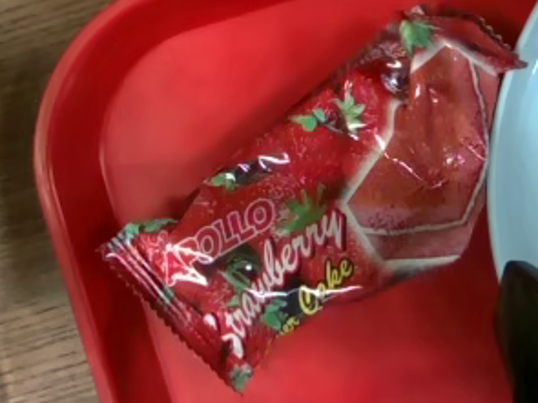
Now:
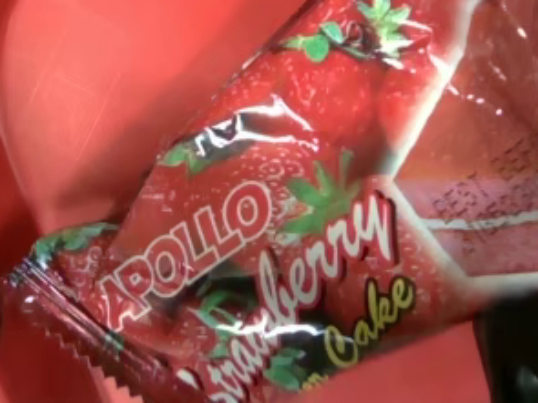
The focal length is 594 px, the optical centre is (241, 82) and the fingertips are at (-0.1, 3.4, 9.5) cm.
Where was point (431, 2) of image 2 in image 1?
[376, 103]
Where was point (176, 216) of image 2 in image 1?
[216, 215]
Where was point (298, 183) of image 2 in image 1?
[291, 201]
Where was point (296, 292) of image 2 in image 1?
[284, 264]
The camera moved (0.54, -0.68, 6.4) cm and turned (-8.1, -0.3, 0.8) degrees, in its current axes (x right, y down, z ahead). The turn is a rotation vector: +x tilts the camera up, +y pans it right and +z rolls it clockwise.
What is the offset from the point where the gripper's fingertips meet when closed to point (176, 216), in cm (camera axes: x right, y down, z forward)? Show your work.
Same point in image 1: (216, 215)
Lens distortion: small
Corrected for the turn = (216, 215) rotated by (8.1, 0.3, -0.8) degrees = (221, 129)
Disparity in y = 129 - 216 = -87 px
Pixels from centre = 129 - 82 = 47 px
Depth = (focal length * move down - pixels from centre * move ahead) / disparity = (594 * (-0.68) - 47 * 6.4) / (-87) = (-403.92 - 300.8) / (-87) = -704.72 / (-87) = 8.1 cm
Right of the camera = (x - centre x) * depth / focal length = (176 - 241) * 8.1 / 594 = -0.9 cm
Down from the camera = (y - centre y) * depth / focal length = (216 - 82) * 8.1 / 594 = 1.8 cm
From the fingertips = (right, down, depth) - fingertips = (-0.9, 1.8, 8.1) - (-0.1, 3.4, 9.5) = (-0.8, -1.6, -1.4) cm
Between the fingers? no
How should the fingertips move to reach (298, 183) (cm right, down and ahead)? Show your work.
Same point in image 1: (291, 201)
Lens distortion: small
Corrected for the turn = (291, 201) rotated by (8.1, 0.3, -0.8) degrees = (294, 115)
Disparity in y = 115 - 183 = -68 px
Pixels from centre = 115 - 82 = 33 px
Depth = (focal length * move down - pixels from centre * move ahead) / disparity = (594 * (-0.68) - 33 * 6.4) / (-68) = (-403.92 - 211.2) / (-68) = -615.12 / (-68) = 9.0 cm
Right of the camera = (x - centre x) * depth / focal length = (298 - 241) * 9.0 / 594 = 0.9 cm
Down from the camera = (y - centre y) * depth / focal length = (183 - 82) * 9.0 / 594 = 1.5 cm
From the fingertips = (right, down, depth) - fingertips = (0.9, 1.5, 9.0) - (-0.1, 3.4, 9.5) = (1.0, -1.9, -0.5) cm
Between the fingers? no
